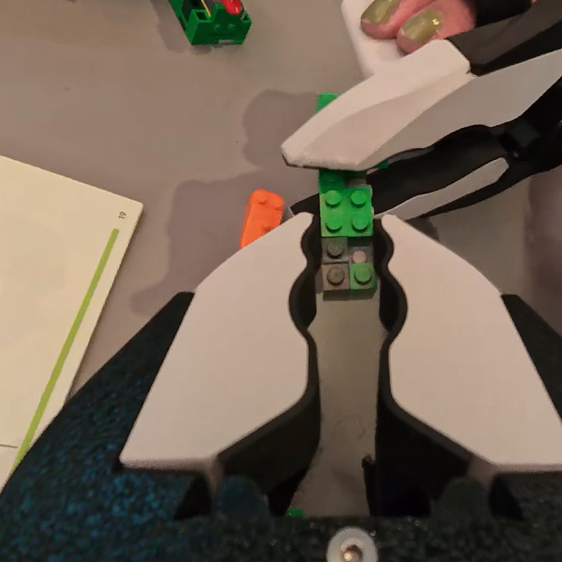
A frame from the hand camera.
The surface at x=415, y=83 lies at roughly 4 inches from the camera.
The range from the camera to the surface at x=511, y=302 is 3 inches.
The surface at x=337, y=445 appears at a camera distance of 8 inches.
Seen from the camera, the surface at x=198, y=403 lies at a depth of 3 inches.
